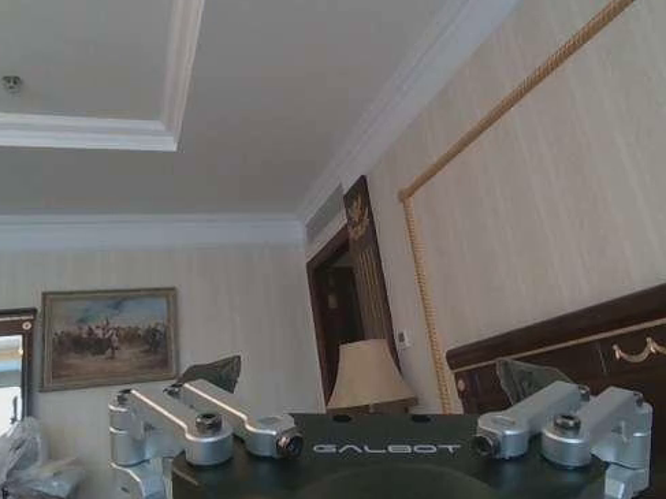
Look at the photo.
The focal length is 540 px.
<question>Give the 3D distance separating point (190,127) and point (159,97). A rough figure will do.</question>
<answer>0.2 m</answer>
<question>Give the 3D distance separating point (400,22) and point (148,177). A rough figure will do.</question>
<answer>1.8 m</answer>
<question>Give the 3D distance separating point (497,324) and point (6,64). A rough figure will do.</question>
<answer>2.3 m</answer>
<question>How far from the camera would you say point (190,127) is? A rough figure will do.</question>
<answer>2.8 m</answer>
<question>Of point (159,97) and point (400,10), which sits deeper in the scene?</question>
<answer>point (159,97)</answer>
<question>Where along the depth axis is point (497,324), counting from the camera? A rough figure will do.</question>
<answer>2.0 m</answer>
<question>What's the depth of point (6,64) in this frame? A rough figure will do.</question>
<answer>2.3 m</answer>
